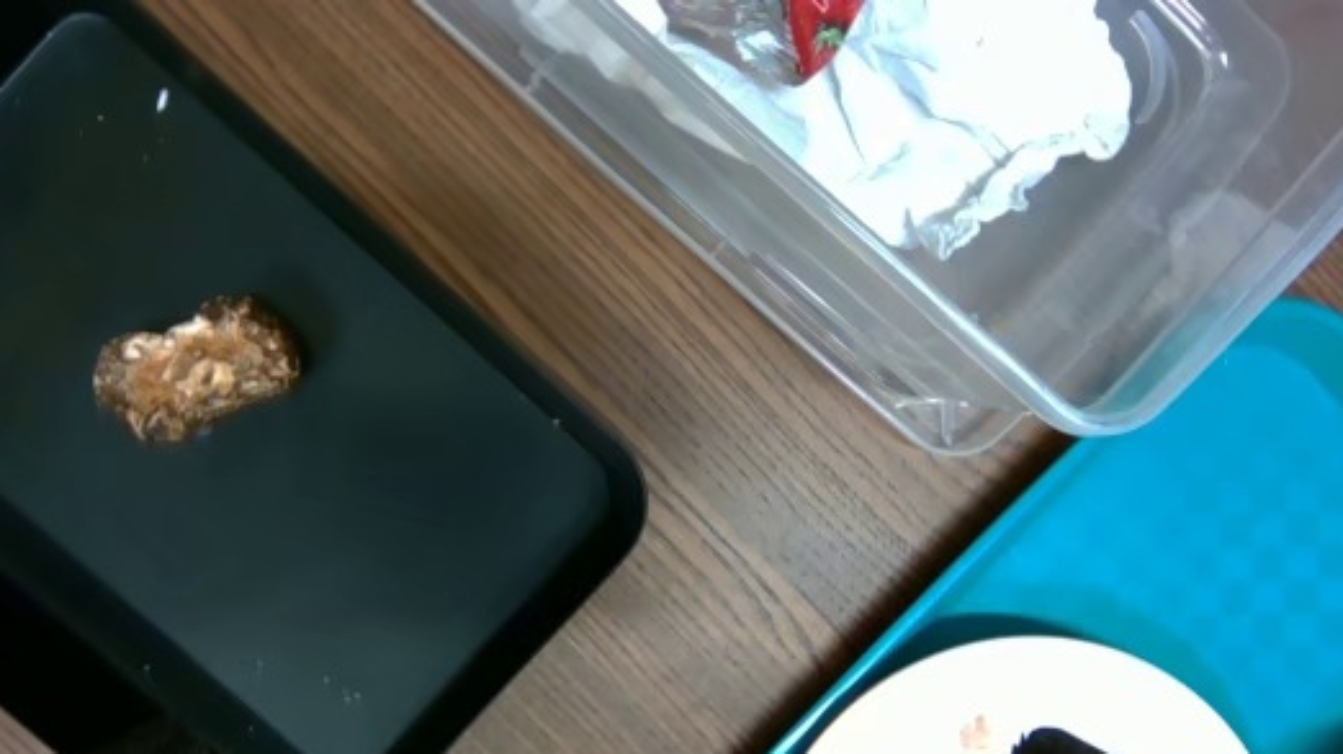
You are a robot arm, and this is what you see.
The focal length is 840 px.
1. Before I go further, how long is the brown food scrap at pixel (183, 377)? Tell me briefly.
The longest side of the brown food scrap at pixel (183, 377) is approximately 6.6 centimetres.
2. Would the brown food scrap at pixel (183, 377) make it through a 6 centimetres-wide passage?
yes
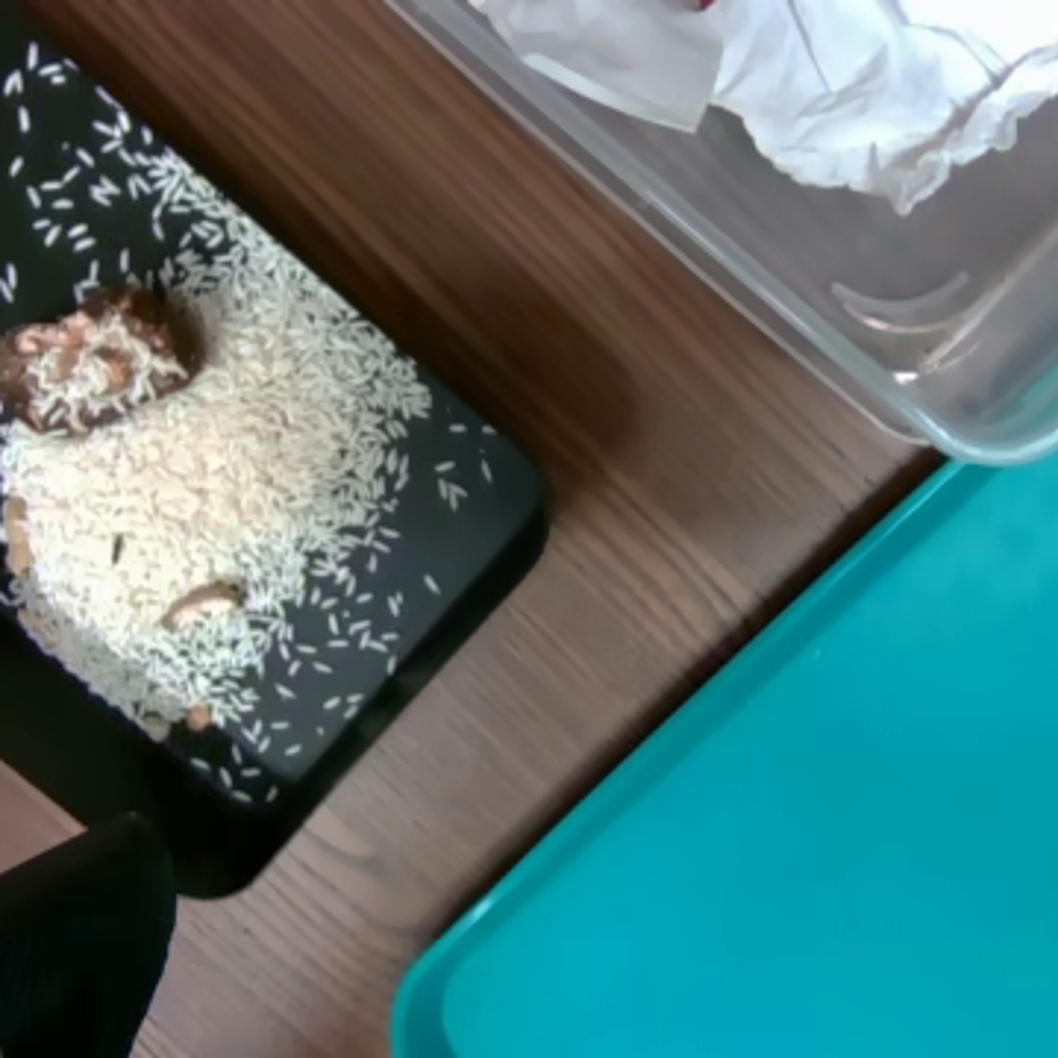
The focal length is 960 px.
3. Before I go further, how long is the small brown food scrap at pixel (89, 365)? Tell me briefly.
The longest side of the small brown food scrap at pixel (89, 365) is approximately 6.3 centimetres.
